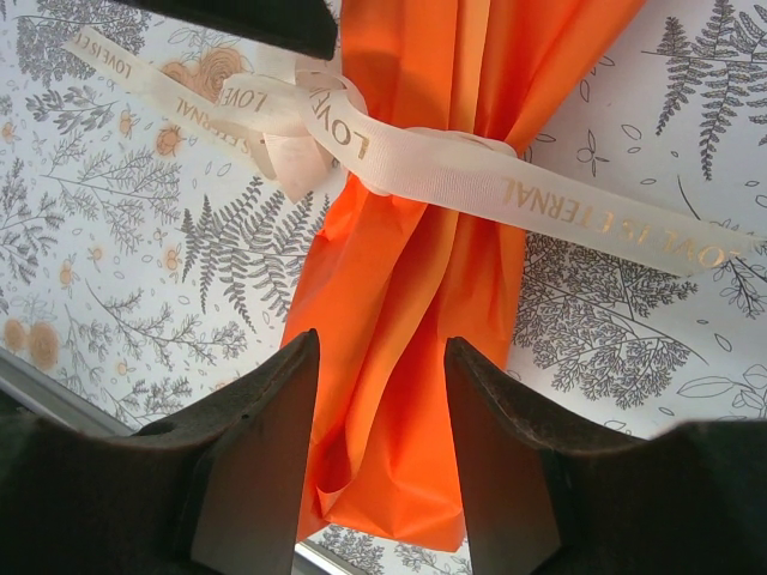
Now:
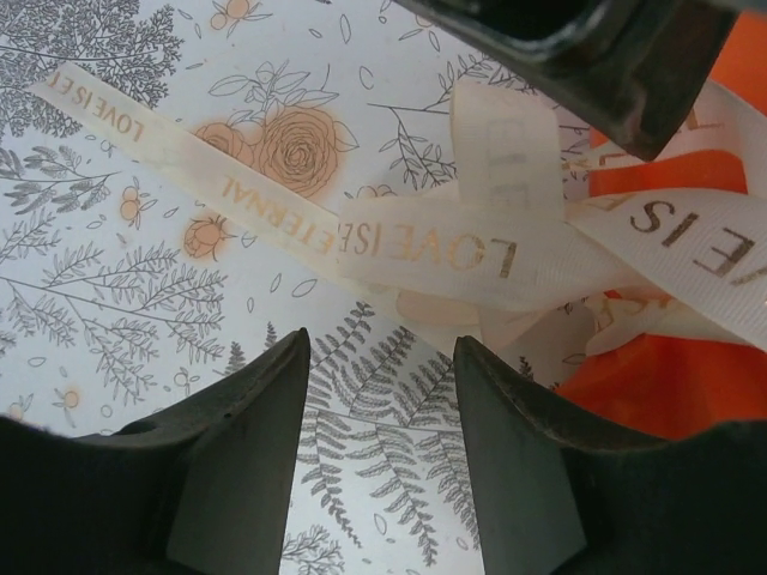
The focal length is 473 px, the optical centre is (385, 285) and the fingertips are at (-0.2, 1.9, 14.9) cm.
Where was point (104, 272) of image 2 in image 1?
[112, 169]
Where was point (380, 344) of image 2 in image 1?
[266, 202]
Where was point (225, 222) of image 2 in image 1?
[180, 129]
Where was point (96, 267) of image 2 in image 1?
[107, 166]
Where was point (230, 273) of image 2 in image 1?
[183, 164]
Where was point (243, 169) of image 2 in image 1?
[189, 93]
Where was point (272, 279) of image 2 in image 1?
[206, 165]
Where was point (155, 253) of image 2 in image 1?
[140, 154]
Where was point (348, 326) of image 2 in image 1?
[248, 192]
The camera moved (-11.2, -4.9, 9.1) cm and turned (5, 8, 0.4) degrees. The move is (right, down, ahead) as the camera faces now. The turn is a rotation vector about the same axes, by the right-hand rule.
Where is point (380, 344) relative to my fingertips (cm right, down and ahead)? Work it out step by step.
Match in image 1: (266, 202)
Lens distortion: small
Corrected for the turn = (266, 202) rotated by (-5, -8, -0.4) degrees = (194, 242)
Shift in x = 194 - 380 = -186 px
Pixels from centre = 194 - 385 = -191 px
Depth = (focal length · move right - pixels from centre · move ahead) / shift = (473 · (-11.2) - (-191) · 9.1) / (-186) = (-5297.6 - (-1738.1)) / (-186) = -3559.5 / (-186) = 19.1 cm
Right of the camera = (x - centre x) · depth / focal length = (380 - 385) · 19.1 / 473 = -0.2 cm
Down from the camera = (y - centre y) · depth / focal length = (344 - 285) · 19.1 / 473 = 2.4 cm
Offset = (right, down, depth) - fingertips = (-0.2, 2.4, 19.1) - (-0.2, 1.9, 14.9) = (0.0, 0.5, 4.2) cm
Would closing now pinch that exact spot? no
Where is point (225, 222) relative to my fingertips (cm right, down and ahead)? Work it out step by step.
Match in image 1: (180, 129)
Lens distortion: small
Corrected for the turn = (180, 129) rotated by (-5, -8, -0.4) degrees = (101, 166)
Shift in x = 101 - 225 = -124 px
Pixels from centre = 101 - 385 = -284 px
Depth = (focal length · move right - pixels from centre · move ahead) / shift = (473 · (-11.2) - (-284) · 9.1) / (-124) = (-5297.6 - (-2584.4)) / (-124) = -2713.2 / (-124) = 21.9 cm
Right of the camera = (x - centre x) · depth / focal length = (225 - 385) · 21.9 / 473 = -7.4 cm
Down from the camera = (y - centre y) · depth / focal length = (222 - 285) · 21.9 / 473 = -2.9 cm
Offset = (right, down, depth) - fingertips = (-7.4, -2.9, 21.9) - (-0.2, 1.9, 14.9) = (-7.2, -4.8, 7.0) cm
Would closing now pinch that exact spot? no
